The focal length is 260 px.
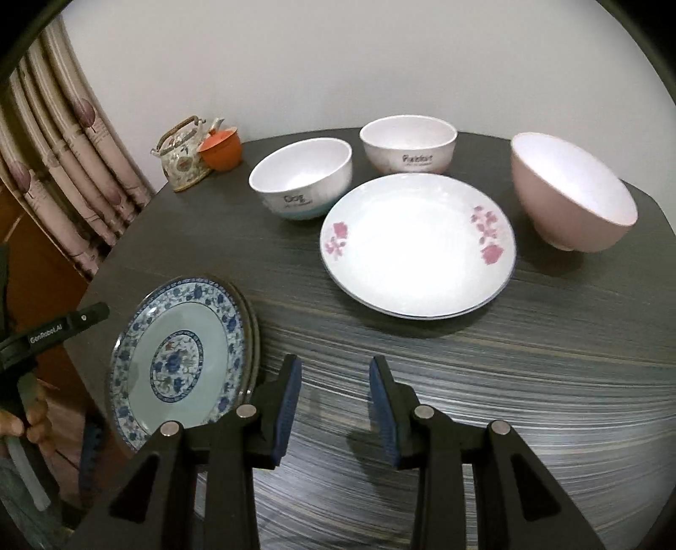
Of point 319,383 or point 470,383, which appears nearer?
point 470,383

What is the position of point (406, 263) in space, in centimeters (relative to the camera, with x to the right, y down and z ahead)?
(6.2, -2.4, 21.8)

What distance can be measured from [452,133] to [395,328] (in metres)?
0.23

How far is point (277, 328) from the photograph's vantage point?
8.51 inches

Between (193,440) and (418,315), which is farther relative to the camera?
(418,315)

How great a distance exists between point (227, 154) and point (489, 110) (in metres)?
0.47

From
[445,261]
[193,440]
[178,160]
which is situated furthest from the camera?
[178,160]

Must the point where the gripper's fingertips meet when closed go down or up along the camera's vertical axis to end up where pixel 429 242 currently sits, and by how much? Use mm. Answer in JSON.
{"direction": "up", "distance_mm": 81}

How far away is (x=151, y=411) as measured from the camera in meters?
0.18

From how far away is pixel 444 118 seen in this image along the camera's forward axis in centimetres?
34.6

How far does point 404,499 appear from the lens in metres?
0.12

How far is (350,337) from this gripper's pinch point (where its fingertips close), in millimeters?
68

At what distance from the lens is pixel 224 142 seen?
1.234ft

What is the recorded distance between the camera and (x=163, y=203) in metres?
0.45

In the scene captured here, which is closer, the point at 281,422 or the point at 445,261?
the point at 281,422

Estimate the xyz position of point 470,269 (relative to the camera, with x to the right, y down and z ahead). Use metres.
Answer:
(0.113, -0.018, 0.197)

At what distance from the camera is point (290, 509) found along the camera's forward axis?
0.13 metres

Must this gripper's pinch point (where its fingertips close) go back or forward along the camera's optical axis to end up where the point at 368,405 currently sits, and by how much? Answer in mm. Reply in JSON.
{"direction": "forward", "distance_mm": 36}

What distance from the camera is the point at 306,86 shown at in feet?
1.22

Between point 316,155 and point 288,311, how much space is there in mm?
191

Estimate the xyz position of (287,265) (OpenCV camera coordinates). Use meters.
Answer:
(-0.046, -0.025, 0.253)

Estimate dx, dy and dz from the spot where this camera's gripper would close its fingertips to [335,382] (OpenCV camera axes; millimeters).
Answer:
(0, 29, 51)

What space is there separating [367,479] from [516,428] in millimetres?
106

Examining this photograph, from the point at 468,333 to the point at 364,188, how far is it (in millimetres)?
169

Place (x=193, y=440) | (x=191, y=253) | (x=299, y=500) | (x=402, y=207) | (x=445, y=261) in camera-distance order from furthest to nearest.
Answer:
(x=191, y=253)
(x=402, y=207)
(x=445, y=261)
(x=299, y=500)
(x=193, y=440)

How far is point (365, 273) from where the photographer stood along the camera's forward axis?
21.8 cm

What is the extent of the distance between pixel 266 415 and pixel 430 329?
0.476ft
